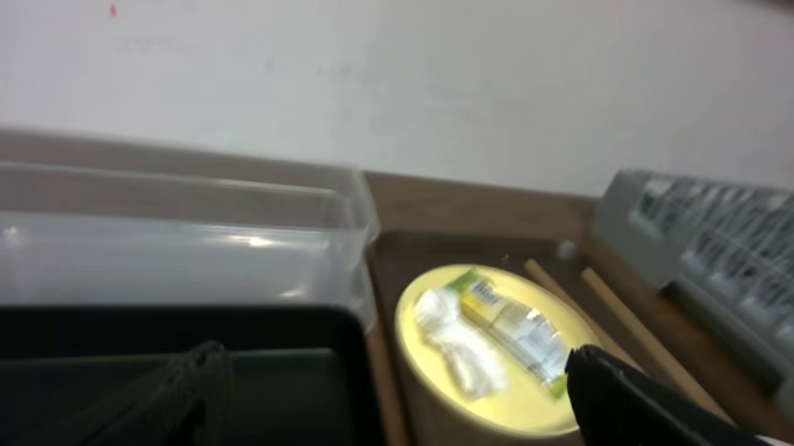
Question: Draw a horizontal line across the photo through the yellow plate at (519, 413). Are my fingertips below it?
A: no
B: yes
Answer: A

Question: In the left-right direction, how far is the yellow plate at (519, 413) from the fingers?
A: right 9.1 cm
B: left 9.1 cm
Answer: A

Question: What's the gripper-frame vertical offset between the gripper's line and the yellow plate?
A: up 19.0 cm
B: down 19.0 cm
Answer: B

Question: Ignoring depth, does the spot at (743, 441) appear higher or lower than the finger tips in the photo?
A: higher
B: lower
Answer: B

